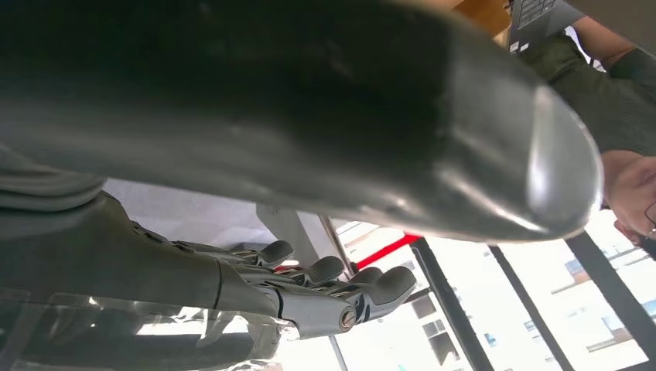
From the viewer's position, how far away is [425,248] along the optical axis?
11.696 ft
